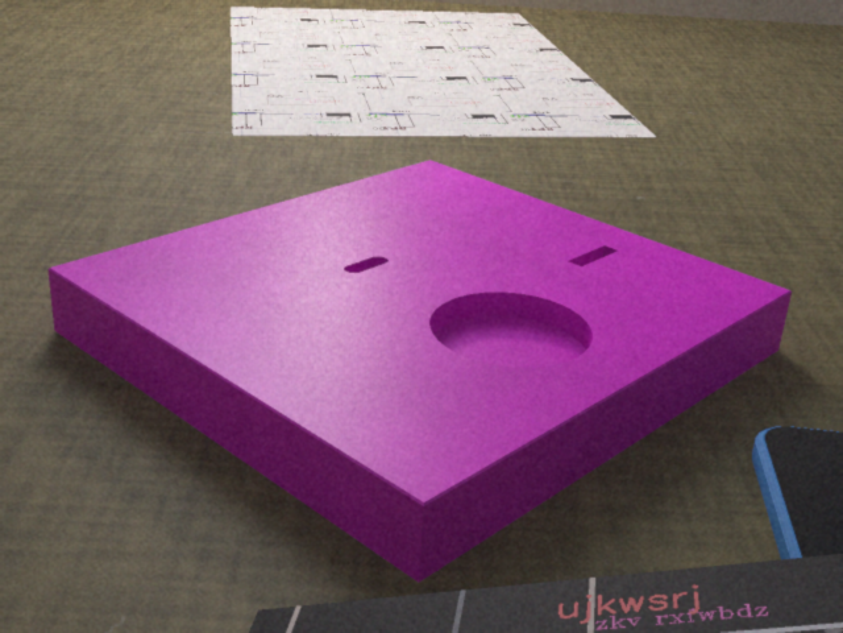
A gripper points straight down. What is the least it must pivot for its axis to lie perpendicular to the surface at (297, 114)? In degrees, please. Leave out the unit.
0
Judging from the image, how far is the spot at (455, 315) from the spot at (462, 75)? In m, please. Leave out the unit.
0.34
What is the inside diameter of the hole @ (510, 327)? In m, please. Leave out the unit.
0.05
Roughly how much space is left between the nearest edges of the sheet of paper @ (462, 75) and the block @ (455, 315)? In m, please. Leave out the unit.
0.10
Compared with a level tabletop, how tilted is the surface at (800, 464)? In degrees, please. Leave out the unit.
0
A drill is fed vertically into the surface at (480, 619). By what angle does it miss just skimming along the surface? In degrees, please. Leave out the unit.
72
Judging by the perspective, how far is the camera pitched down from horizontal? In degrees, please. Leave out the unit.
27
